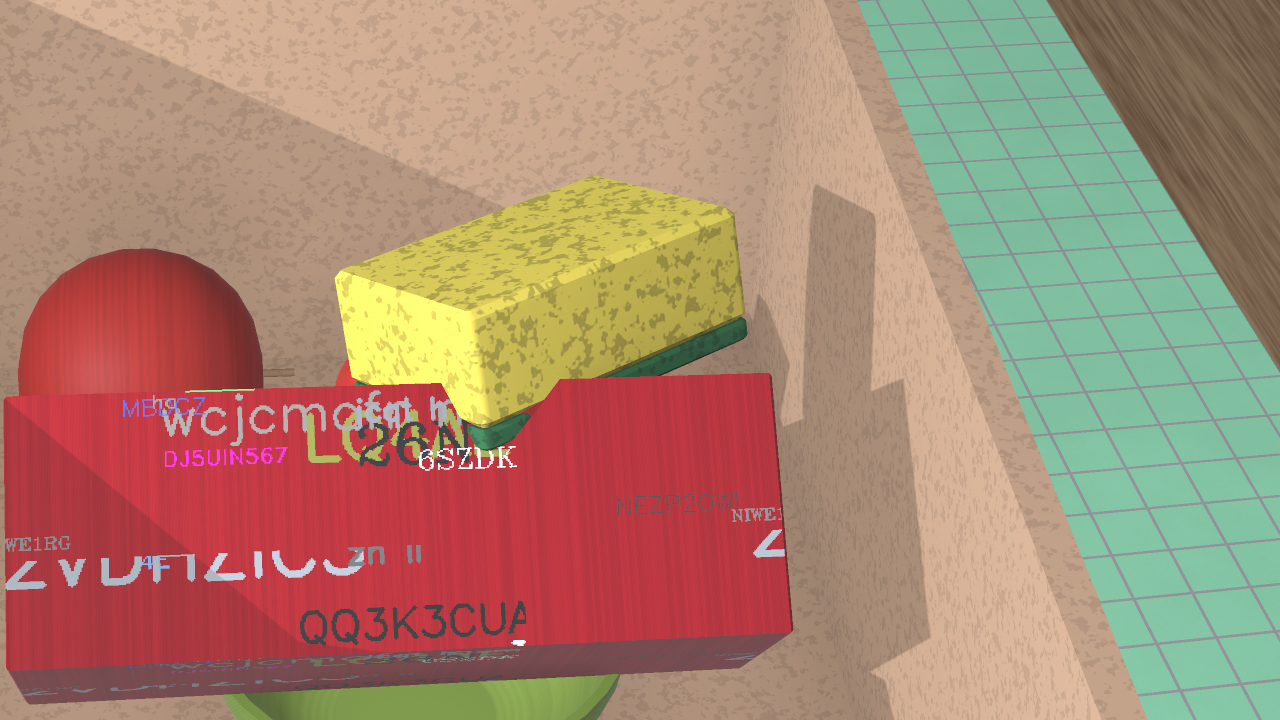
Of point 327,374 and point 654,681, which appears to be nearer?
point 654,681

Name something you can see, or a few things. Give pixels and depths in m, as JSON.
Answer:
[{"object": "sponge", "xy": [547, 300], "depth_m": 0.664}]

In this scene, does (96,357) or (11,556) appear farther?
(96,357)

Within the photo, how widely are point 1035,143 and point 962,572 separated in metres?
0.415

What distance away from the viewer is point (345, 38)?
2.687ft

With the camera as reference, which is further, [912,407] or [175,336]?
[175,336]

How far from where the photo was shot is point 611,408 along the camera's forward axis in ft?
2.206

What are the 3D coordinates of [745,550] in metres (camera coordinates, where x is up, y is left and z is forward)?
(-0.050, -0.028, 0.669)

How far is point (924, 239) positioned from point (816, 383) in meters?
0.130

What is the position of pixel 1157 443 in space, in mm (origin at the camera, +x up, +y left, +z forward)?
(-30, -183, 903)

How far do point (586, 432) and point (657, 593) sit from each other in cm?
4.6

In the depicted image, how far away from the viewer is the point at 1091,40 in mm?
2268

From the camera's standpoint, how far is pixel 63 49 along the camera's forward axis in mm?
806

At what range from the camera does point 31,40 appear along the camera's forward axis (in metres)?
0.802

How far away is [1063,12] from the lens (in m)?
2.302

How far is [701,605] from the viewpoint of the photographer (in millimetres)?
663

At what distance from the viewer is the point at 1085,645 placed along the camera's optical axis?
58.0 centimetres

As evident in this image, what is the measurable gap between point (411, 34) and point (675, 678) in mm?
222
